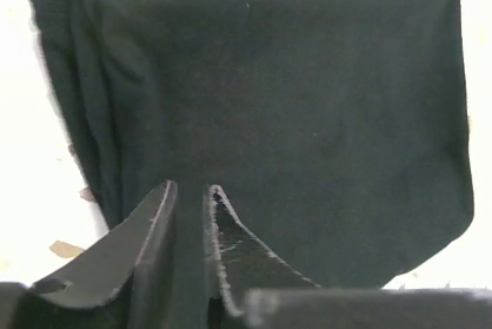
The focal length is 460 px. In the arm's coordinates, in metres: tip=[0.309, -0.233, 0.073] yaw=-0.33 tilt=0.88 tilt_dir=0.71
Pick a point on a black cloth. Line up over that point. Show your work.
Black cloth: at (284, 68)
Going straight down, the gripper lands at: (126, 162)
Error right in the image: about 0.080 m
Error up in the image: about 0.039 m
Image right, in the arm's axes = (cos(yaw), sin(yaw)) = (cos(-0.33), sin(-0.33)) = (0.946, -0.324)
Image up, in the arm's axes = (-sin(yaw), cos(yaw)) = (0.324, 0.946)
Move = error right * image right + error up * image up = 0.080 * (0.946, -0.324) + 0.039 * (0.324, 0.946) = (0.088, 0.011) m
New position = tip + move = (0.309, -0.233) + (0.088, 0.011) = (0.397, -0.222) m
Length of the move = sqrt(0.088^2 + 0.011^2) = 0.089 m
Lined up to begin with (within 0.02 m)? 0.089 >= 0.02, so no
